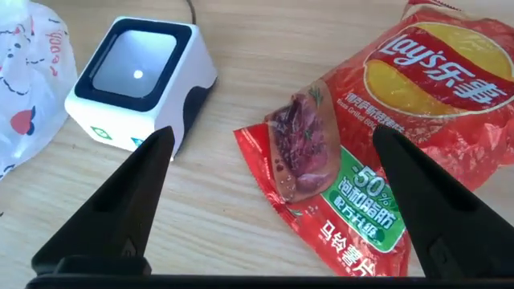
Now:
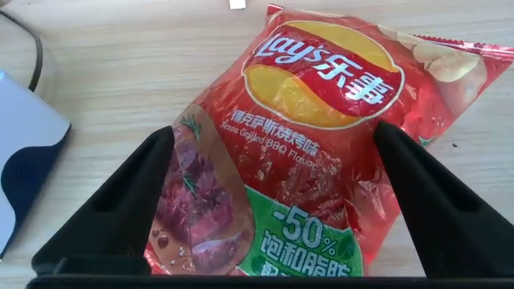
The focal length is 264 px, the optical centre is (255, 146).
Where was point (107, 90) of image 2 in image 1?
[244, 53]
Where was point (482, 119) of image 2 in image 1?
out of view
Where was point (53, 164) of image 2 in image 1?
[202, 103]
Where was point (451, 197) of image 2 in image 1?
on the gripper
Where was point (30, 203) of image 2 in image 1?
[189, 127]
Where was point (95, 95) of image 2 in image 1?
[234, 56]
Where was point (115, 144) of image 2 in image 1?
[249, 97]
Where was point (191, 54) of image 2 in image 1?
[317, 34]
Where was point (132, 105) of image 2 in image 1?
[264, 69]
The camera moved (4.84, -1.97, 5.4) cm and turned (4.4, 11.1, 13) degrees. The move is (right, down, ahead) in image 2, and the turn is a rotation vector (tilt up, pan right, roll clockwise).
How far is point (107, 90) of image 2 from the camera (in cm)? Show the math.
Same point in image 1: (244, 53)
Lens distortion: small
Without the rotation = (244, 53) rotated by (-4.4, -11.1, -13) degrees = (174, 83)
Parallax in x = 174 - 107 = 67 px
Pixels from centre = 174 - 255 = -81 px
Depth = (focal length × move right - pixels from centre × move ahead) / parallax = (264 × 4.84 - (-81) × 5.4) / 67 = (1277.76 - (-437.4)) / 67 = 1715.16 / 67 = 25.6 cm
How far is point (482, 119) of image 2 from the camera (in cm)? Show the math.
Same point in image 1: out of view, so can't triangulate
Estimated depth ≈ 20.3 cm
